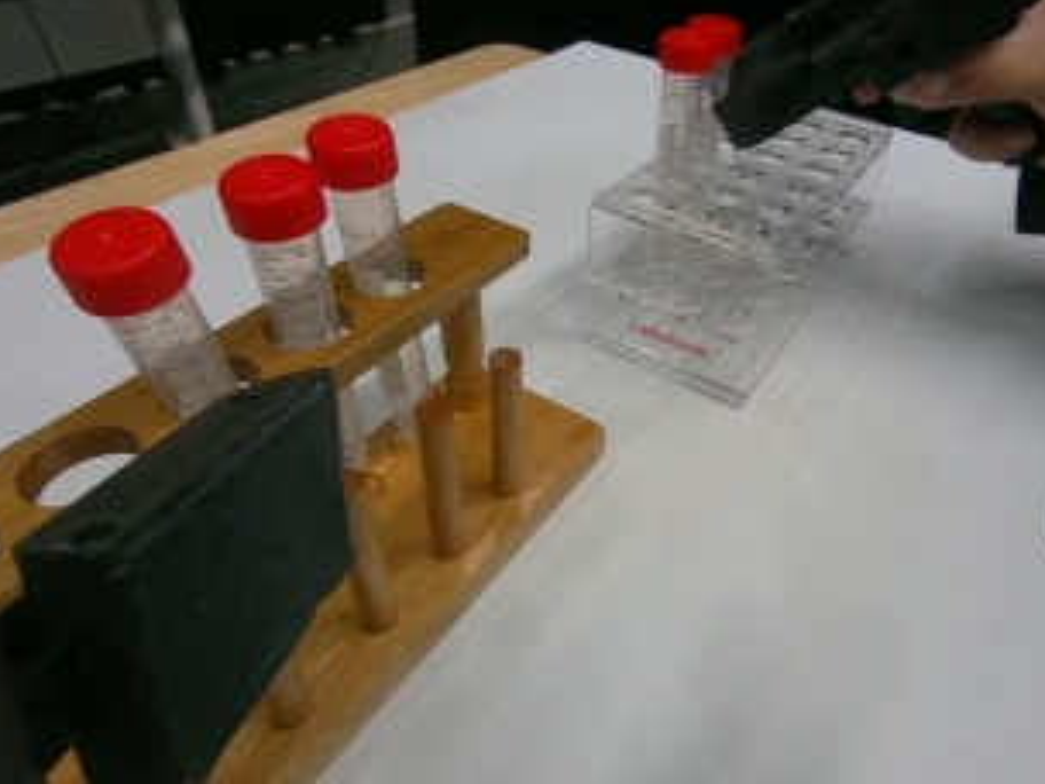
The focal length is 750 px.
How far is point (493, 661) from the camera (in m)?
0.220
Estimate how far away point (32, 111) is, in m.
1.804
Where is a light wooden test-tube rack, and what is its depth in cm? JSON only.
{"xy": [458, 496], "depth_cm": 21.3}
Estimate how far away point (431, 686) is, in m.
0.213
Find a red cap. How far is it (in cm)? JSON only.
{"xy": [118, 259], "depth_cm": 13.4}
